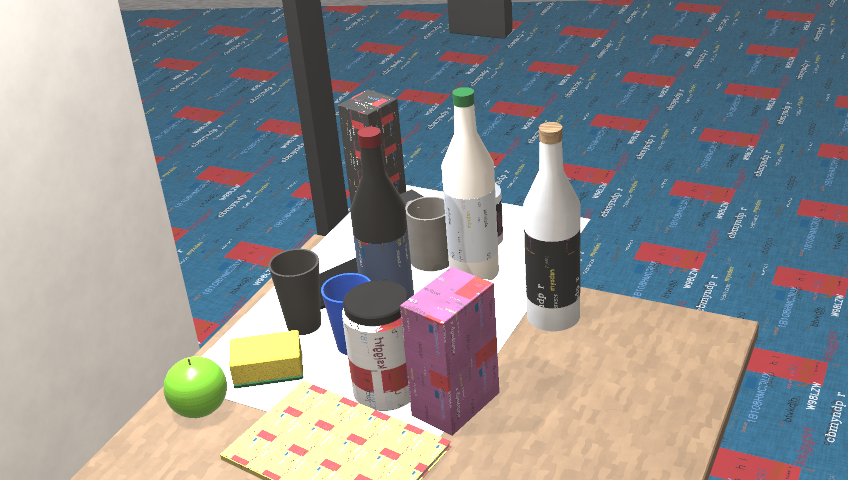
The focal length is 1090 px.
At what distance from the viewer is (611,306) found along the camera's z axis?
1.570 metres

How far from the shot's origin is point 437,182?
350.4 centimetres

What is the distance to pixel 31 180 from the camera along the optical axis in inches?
64.47

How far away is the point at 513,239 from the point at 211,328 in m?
1.402

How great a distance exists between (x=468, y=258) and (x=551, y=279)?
0.172 m

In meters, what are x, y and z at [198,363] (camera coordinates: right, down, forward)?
(-0.292, 0.160, 1.408)

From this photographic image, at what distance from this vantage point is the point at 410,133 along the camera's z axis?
3814 millimetres

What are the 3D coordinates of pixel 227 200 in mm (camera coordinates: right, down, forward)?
(-634, -127, 3509)

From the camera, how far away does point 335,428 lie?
137.9cm

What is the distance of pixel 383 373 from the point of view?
1.373 m

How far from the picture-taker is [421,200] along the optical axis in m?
1.689

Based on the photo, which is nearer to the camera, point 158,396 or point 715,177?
point 158,396

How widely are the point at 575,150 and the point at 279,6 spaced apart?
1975 mm

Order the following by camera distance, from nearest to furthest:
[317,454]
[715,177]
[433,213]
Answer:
[317,454], [433,213], [715,177]

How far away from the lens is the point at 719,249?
3.056 metres

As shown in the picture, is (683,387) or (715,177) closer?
(683,387)

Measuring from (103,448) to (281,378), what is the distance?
0.806 feet
